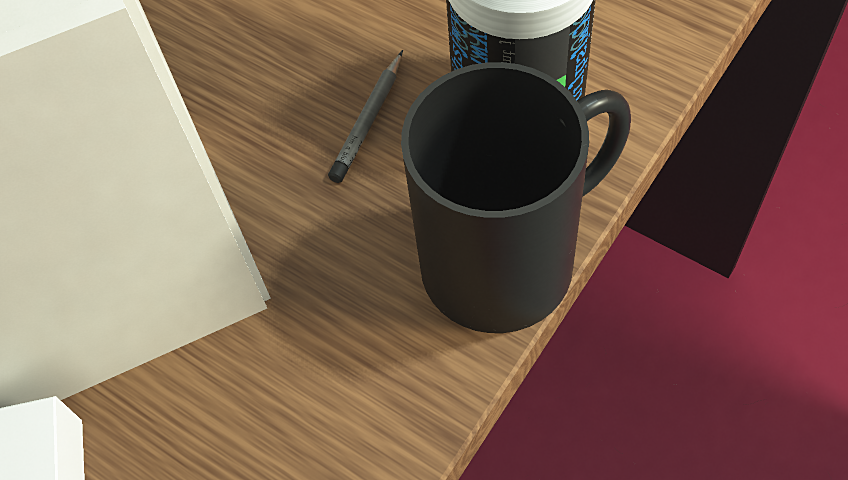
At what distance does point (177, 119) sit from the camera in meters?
0.372

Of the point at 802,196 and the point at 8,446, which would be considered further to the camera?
the point at 802,196

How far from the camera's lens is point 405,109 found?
56.6cm

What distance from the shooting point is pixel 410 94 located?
57.1 cm

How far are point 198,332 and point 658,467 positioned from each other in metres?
0.937

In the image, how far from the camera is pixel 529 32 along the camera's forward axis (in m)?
0.450

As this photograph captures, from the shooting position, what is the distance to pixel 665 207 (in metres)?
1.382

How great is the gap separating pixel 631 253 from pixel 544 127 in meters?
1.031

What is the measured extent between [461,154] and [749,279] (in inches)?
40.91

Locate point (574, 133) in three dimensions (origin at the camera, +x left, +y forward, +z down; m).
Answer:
(-0.063, 0.434, -0.045)

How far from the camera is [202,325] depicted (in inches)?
19.63

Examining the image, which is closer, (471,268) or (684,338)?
(471,268)

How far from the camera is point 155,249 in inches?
16.97

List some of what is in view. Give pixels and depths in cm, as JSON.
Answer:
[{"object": "mug", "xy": [502, 165], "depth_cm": 50.2}]

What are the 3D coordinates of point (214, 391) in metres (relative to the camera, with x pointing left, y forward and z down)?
(0.100, 0.493, 0.072)

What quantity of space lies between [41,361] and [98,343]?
2.5 centimetres

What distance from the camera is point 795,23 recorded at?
995mm

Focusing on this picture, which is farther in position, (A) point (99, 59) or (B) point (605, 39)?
(B) point (605, 39)
